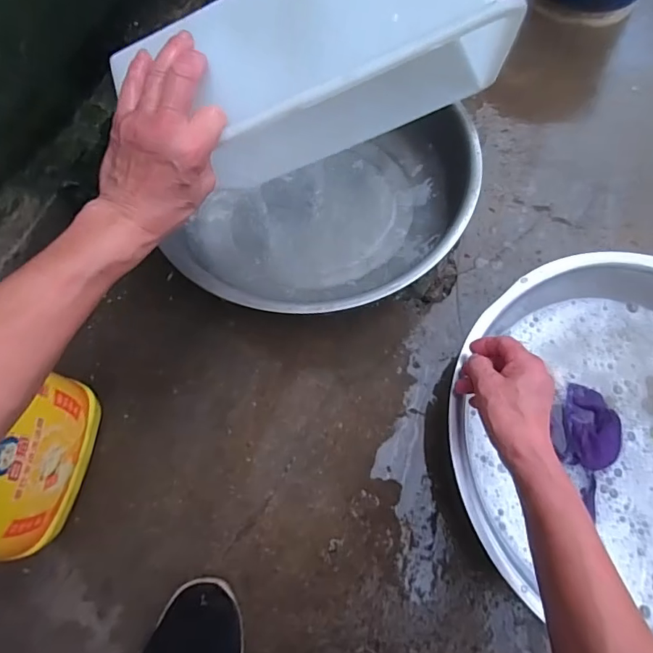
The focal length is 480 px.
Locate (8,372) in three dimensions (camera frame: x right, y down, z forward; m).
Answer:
(-0.189, 0.025, 0.311)

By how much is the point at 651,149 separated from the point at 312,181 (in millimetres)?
535

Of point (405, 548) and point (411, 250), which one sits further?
point (411, 250)

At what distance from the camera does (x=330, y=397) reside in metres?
0.63

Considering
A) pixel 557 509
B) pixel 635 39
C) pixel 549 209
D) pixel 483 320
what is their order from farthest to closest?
pixel 635 39 > pixel 549 209 > pixel 483 320 > pixel 557 509

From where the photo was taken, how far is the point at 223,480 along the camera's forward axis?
0.60 metres

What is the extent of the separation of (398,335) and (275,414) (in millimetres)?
190

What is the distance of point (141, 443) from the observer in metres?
0.62

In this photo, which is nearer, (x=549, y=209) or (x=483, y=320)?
(x=483, y=320)

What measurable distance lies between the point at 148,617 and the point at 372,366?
1.188 ft

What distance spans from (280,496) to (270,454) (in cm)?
4.8

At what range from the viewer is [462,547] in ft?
1.80

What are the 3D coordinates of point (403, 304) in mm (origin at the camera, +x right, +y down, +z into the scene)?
(111, -35, 665)

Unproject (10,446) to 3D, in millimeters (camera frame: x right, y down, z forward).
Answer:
(-284, 105, 479)

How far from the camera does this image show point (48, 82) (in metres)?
0.62

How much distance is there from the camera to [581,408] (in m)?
0.55

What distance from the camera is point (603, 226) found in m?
0.66

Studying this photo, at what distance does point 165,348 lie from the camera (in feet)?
2.18

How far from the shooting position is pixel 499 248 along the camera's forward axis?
673mm

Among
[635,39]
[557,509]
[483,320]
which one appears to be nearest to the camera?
[557,509]

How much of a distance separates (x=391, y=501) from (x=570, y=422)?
0.23 metres

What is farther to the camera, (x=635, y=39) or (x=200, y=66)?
(x=635, y=39)

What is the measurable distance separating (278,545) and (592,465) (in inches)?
14.10
